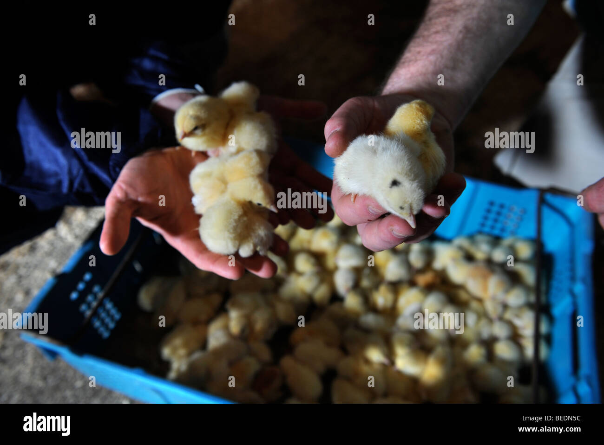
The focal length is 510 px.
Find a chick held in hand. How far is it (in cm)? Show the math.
Pixel: (395, 163)
Edges: (352, 200), (434, 110)
Size in the image = sqrt((434 - 352)**2 + (200 - 110)**2) = 122 px
Real size ~ 8.3 cm
Distance = focal length * real size / size in the image = 510 * 8.3 / 122 = 34.7 cm
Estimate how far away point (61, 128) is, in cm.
46.9
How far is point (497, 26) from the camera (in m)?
0.492
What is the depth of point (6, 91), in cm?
46.8
